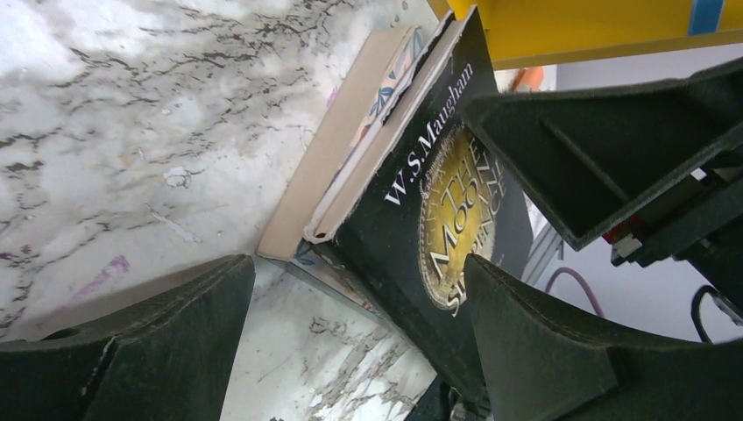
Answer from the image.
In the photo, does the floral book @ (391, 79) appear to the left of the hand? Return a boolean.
False

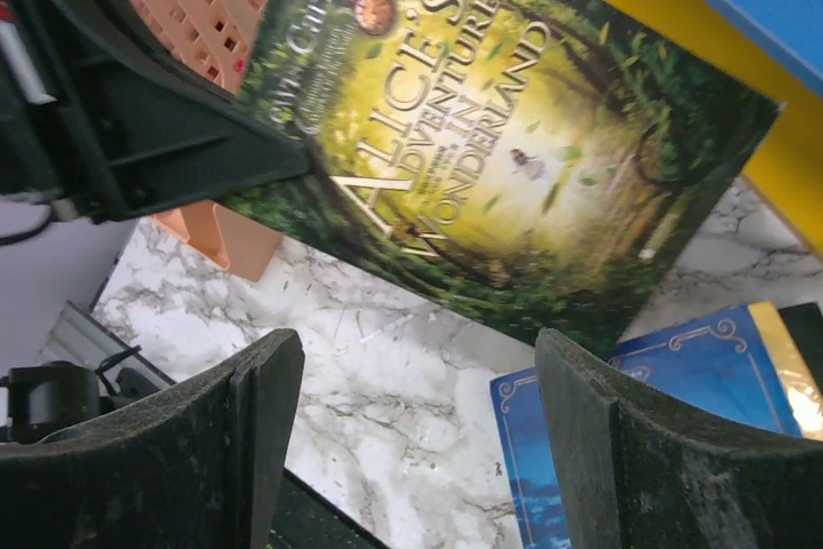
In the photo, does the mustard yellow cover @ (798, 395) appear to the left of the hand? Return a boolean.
False

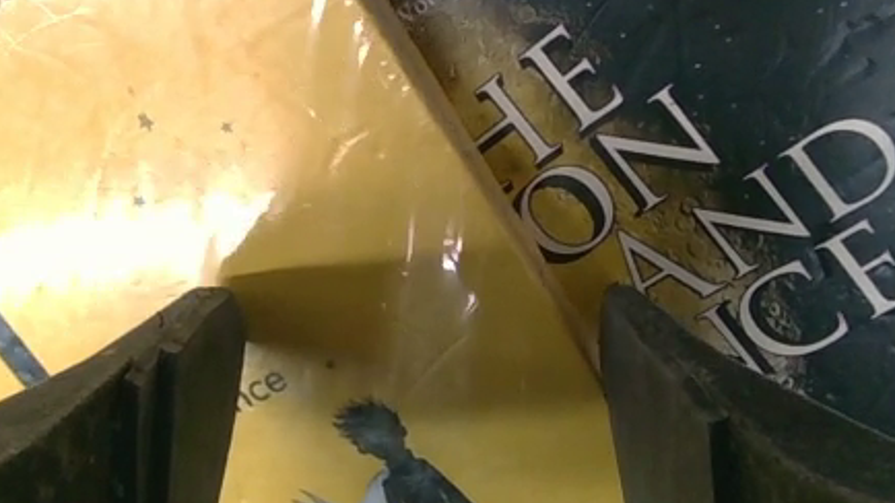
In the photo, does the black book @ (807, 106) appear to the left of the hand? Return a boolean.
False

